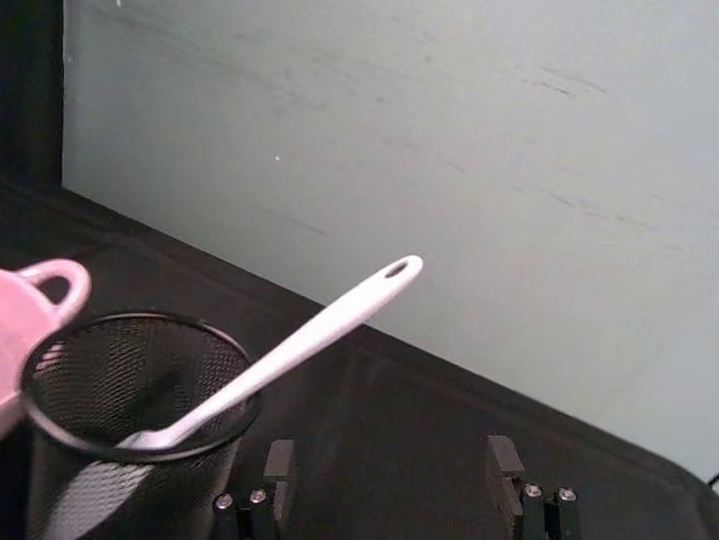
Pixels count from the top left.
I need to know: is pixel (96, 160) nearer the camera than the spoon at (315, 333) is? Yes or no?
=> no
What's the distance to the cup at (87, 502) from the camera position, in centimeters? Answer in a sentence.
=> The depth of the cup at (87, 502) is 16.4 centimeters.
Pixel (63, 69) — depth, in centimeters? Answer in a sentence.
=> From where the picture was taken, pixel (63, 69) is about 81.2 centimeters away.
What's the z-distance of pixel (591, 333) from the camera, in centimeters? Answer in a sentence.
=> The camera sees pixel (591, 333) at a depth of 72.7 centimeters.
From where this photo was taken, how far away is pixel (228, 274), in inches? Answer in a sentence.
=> Relative to the camera, pixel (228, 274) sits at a depth of 18.2 inches.
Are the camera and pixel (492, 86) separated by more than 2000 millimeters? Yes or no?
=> no
